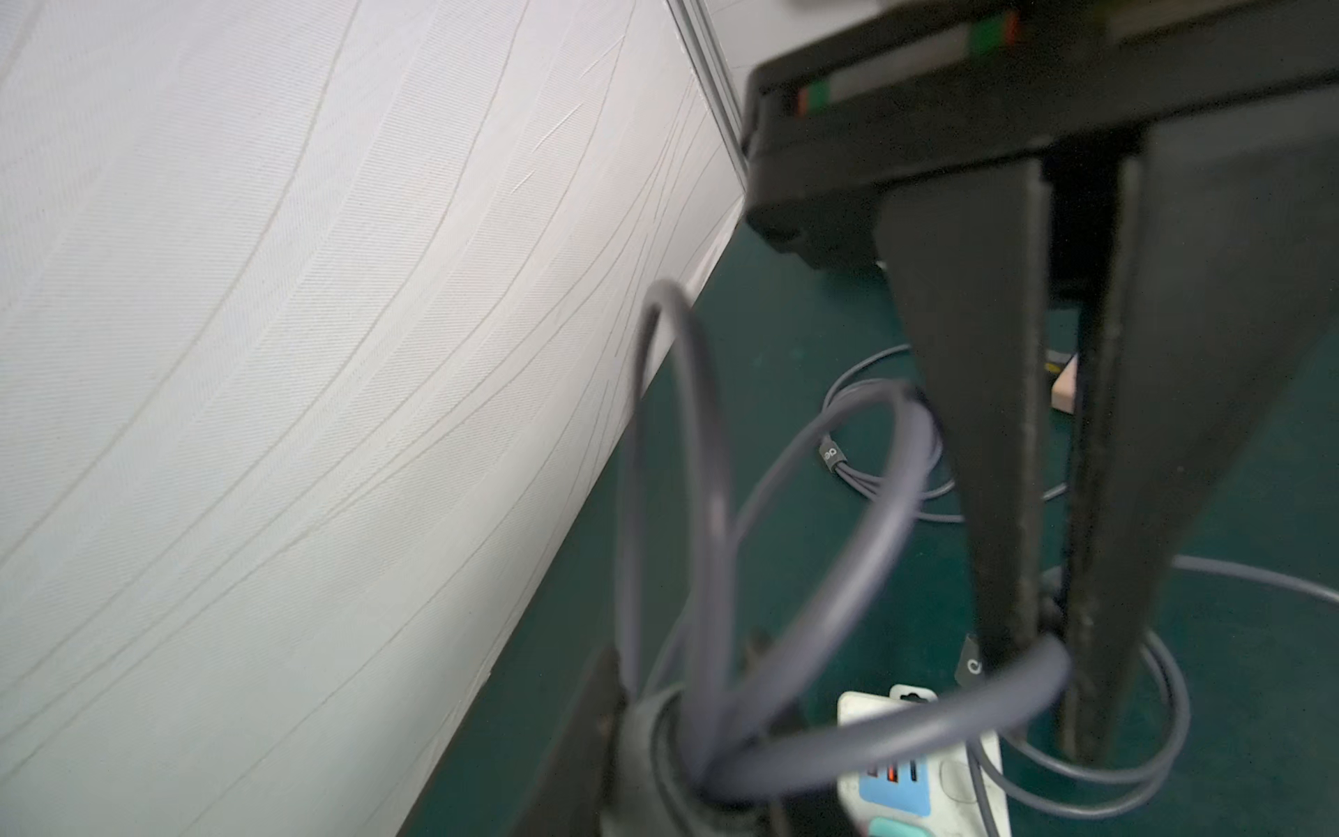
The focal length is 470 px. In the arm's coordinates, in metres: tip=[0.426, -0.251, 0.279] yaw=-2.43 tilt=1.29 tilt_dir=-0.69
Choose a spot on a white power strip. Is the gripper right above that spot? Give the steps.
White power strip: pixel (913, 797)
Where the gripper would land: (662, 669)
Error right in the image ≈ 0.008 m
Error up in the image ≈ 0.002 m
Image right, in the arm's axes = (cos(yaw), sin(yaw)) = (cos(-2.43), sin(-2.43)) = (-0.757, -0.653)
Image up, in the arm's axes = (-sin(yaw), cos(yaw)) = (0.653, -0.757)
Move = error right * image right + error up * image up = 0.008 * (-0.757, -0.653) + 0.002 * (0.653, -0.757) = (-0.005, -0.007) m
Goal = tip + move = (0.426, -0.251) + (-0.005, -0.007) = (0.421, -0.258) m
Distance to move = sqrt((-0.005)^2 + (-0.007)^2) = 0.009 m
Lined up (within 0.02 m)? 0.009 < 0.02, so yes
